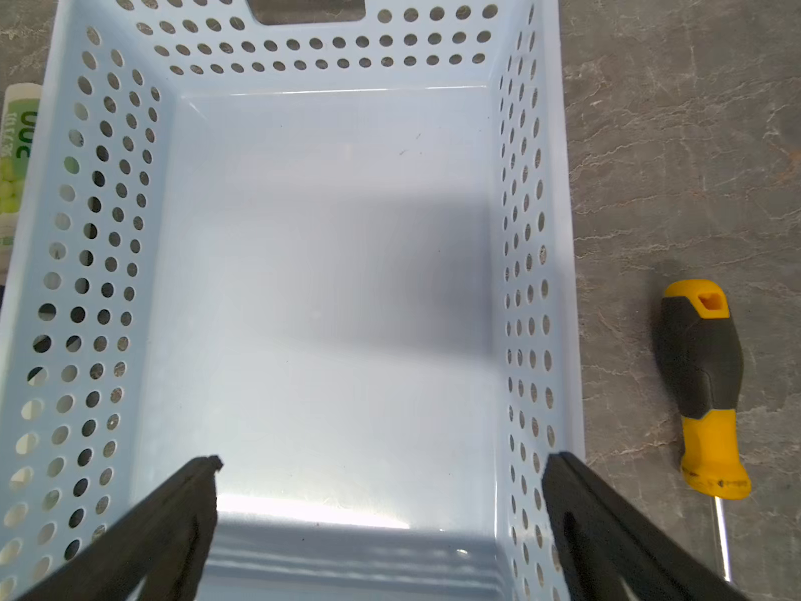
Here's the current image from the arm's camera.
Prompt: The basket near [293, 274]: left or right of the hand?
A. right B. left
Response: B

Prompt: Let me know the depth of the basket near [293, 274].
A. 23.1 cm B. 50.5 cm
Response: A

